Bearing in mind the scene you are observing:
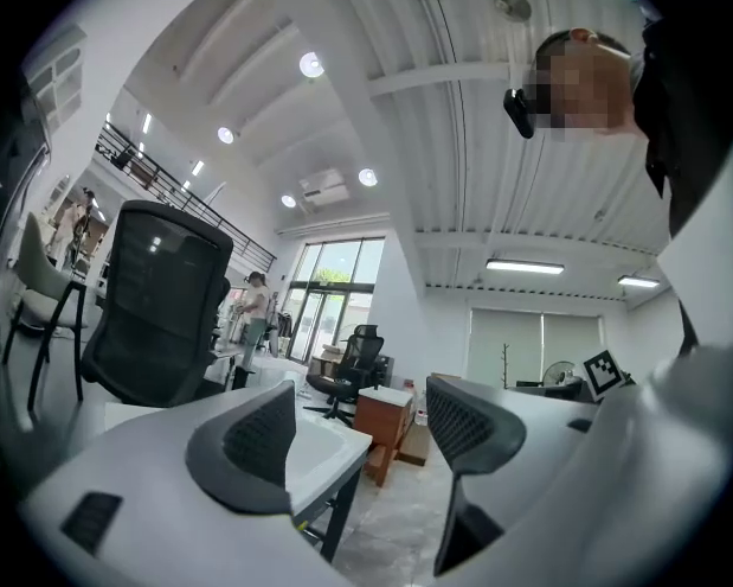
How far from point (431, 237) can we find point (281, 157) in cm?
472.6

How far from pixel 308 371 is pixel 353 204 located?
15.965 ft

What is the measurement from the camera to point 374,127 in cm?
111.3

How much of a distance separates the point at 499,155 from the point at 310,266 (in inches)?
224.86

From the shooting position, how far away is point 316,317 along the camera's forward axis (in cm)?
515.8

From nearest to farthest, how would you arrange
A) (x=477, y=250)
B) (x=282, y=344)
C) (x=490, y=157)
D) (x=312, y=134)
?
(x=490, y=157), (x=477, y=250), (x=312, y=134), (x=282, y=344)

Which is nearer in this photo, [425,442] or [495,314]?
[425,442]

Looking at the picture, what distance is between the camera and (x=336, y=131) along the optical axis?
3237 millimetres

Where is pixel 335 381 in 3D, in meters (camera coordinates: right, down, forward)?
(-0.310, 0.890, 1.697)

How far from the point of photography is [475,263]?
279.8cm

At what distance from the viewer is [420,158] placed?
1.449 m

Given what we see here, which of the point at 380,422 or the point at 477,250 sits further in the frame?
the point at 477,250

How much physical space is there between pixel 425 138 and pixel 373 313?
359.9 centimetres

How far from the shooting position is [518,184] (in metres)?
1.325

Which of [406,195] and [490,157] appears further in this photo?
[406,195]

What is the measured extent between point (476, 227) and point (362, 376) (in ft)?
7.401

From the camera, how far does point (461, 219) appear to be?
201.5cm

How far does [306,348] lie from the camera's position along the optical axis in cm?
488.1

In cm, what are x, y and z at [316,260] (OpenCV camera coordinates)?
(-170.8, -114.3, 597.9)

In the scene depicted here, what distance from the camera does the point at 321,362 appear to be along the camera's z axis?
1.880 meters

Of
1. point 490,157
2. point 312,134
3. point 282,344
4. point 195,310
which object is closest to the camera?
point 195,310

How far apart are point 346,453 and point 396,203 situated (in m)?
2.077

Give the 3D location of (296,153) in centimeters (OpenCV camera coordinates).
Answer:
(-184.7, -373.9, 388.5)
